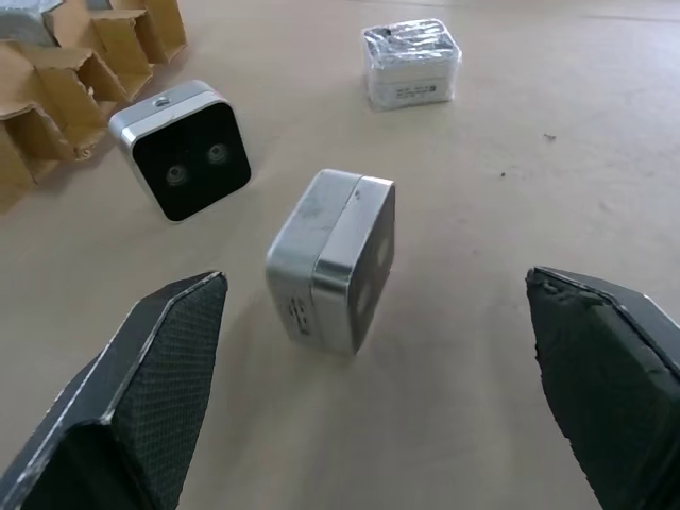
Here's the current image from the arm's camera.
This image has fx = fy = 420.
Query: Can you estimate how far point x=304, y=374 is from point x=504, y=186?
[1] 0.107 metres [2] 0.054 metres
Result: 1
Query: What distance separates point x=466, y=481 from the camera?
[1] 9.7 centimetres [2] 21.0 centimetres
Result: 1
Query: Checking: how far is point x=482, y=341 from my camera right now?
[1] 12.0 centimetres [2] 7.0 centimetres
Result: 1
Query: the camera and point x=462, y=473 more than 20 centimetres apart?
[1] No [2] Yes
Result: 1
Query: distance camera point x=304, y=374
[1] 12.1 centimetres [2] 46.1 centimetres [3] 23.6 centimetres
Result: 1
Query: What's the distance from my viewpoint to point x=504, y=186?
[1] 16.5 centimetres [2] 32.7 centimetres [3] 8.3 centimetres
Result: 1
